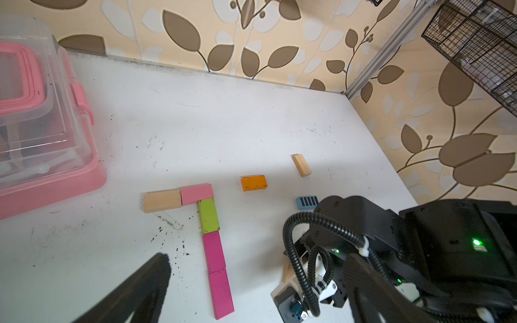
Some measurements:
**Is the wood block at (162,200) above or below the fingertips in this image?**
above

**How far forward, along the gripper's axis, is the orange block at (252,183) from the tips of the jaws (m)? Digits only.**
0.282

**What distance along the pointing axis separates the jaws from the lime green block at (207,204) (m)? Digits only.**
0.213

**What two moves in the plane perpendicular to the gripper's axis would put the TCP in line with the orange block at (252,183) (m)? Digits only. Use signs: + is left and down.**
[0.013, 0.140]

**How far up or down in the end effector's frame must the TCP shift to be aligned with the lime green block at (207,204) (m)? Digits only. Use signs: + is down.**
0.140

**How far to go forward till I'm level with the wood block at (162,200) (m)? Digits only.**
0.197

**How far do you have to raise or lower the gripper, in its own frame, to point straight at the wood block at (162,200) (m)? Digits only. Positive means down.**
0.117

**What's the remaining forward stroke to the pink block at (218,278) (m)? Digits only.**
0.120

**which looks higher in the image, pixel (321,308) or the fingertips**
the fingertips

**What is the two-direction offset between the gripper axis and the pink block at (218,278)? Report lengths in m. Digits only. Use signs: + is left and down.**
[0.065, 0.207]

